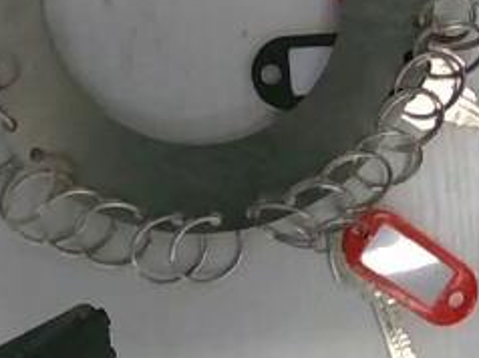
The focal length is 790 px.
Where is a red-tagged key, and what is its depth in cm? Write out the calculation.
Position in the image: (389, 254)
Opposite edges: (350, 227), (472, 309)
Size in pixels = √((472 − 350)² + (309 − 227)²) = 147 px
Real size ≈ 4.9 cm
Depth = focal length × real size ÷ size in pixels = 790 × 4.9 ÷ 147 = 26.3 cm
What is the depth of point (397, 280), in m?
0.252
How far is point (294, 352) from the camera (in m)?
0.254
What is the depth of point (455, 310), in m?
0.256
